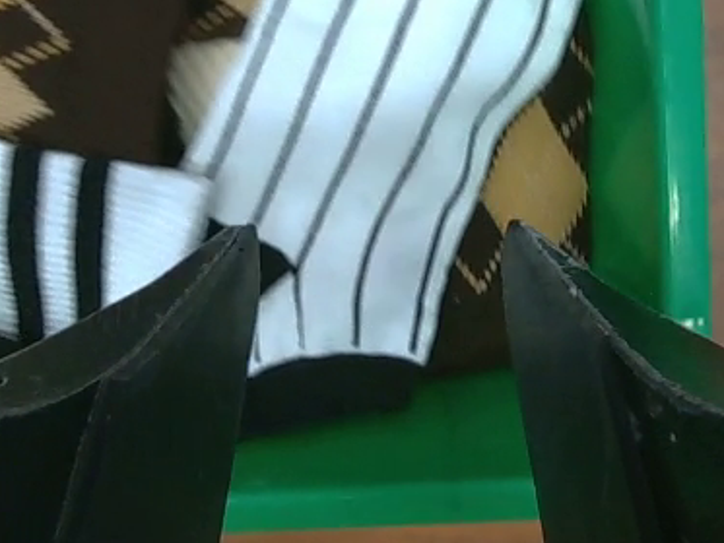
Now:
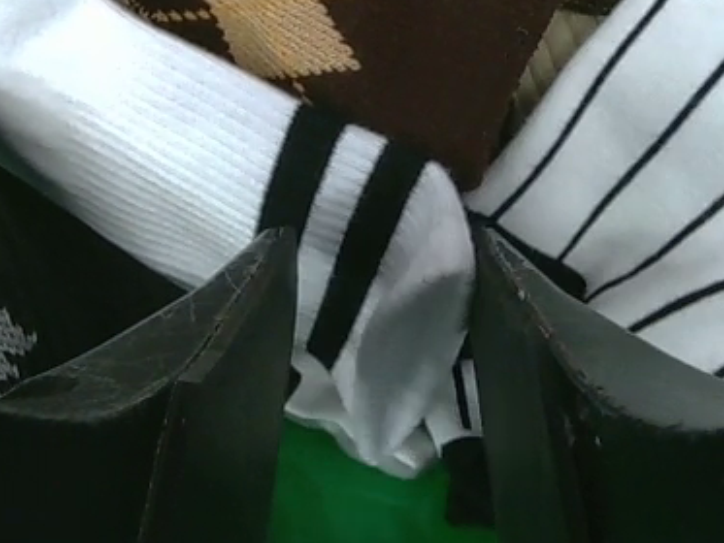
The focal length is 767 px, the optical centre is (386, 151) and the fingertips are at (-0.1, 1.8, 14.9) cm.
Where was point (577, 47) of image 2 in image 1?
[219, 72]
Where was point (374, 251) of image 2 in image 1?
[95, 246]
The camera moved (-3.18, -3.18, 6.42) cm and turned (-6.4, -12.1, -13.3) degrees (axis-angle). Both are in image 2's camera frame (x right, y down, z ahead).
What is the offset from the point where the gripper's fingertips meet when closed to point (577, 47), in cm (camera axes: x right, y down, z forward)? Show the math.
Same point in image 1: (219, 72)
Lens distortion: small
Without the rotation = (219, 72) rotated by (6.4, 12.1, 13.3) degrees = (413, -31)
Shift in x = 413 - 577 = -164 px
Pixels from centre = 413 - 386 = 27 px
Depth = (focal length × move right - pixels from centre × move ahead) / shift = (767 × (-3.18) - 27 × 6.42) / (-164) = (-2439.06 - 173.34) / (-164) = -2612.4 / (-164) = 15.9 cm
Right of the camera = (x - centre x) × depth / focal length = (577 - 386) × 15.9 / 767 = 4.0 cm
Down from the camera = (y - centre y) × depth / focal length = (47 - 151) × 15.9 / 767 = -2.2 cm
From the fingertips = (right, down, depth) - fingertips = (4.0, -2.2, 15.9) - (-0.1, 1.8, 14.9) = (4.1, -4.0, 1.0) cm
Between the fingers? no
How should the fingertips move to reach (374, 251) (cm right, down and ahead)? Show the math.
Same point in image 1: (95, 246)
Lens distortion: small
Without the rotation = (95, 246) rotated by (6.4, 12.1, 13.3) degrees = (265, 110)
Shift in y = 110 - 251 = -141 px
Pixels from centre = 110 - 151 = -41 px
Depth = (focal length × move down - pixels from centre × move ahead) / shift = (767 × (-3.18) - (-41) × 6.42) / (-141) = (-2439.06 - (-263.22)) / (-141) = -2175.84 / (-141) = 15.4 cm
Right of the camera = (x - centre x) × depth / focal length = (374 - 386) × 15.4 / 767 = -0.2 cm
Down from the camera = (y - centre y) × depth / focal length = (251 - 151) × 15.4 / 767 = 2.0 cm
From the fingertips = (right, down, depth) - fingertips = (-0.2, 2.0, 15.4) - (-0.1, 1.8, 14.9) = (-0.1, 0.2, 0.5) cm
Between the fingers? yes
